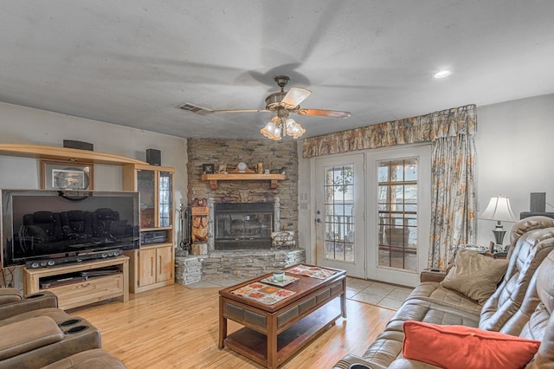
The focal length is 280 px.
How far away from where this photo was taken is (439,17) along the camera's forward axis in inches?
67.2

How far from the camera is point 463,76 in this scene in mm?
2582

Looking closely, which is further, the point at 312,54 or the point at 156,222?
the point at 156,222

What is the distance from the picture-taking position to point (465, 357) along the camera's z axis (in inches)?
44.9

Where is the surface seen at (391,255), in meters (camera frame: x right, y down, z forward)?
(1.79, 1.10, 4.31)

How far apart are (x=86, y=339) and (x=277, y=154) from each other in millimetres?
4158

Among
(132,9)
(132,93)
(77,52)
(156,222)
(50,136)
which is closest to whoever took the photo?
(132,9)

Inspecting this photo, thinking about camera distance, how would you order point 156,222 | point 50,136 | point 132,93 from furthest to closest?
point 156,222 > point 50,136 > point 132,93

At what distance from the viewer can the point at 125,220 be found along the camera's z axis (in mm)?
3861

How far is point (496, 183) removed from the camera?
11.1ft

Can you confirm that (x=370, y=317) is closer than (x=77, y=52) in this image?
No

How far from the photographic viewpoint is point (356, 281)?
14.7 ft

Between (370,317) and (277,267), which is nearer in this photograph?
(370,317)

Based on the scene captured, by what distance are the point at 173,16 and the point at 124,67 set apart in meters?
0.94

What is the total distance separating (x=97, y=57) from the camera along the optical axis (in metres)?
2.16

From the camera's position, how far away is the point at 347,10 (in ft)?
5.35

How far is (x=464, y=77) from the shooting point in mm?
2602

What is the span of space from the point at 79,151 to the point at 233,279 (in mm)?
2880

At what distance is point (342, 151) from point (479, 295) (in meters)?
2.87

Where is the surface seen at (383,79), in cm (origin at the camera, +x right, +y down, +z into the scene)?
(102, -100, 262)

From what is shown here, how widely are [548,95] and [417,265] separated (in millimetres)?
2563

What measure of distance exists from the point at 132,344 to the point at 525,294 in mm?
3083

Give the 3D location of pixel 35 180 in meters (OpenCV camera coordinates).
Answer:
(-3.00, -0.05, 3.42)
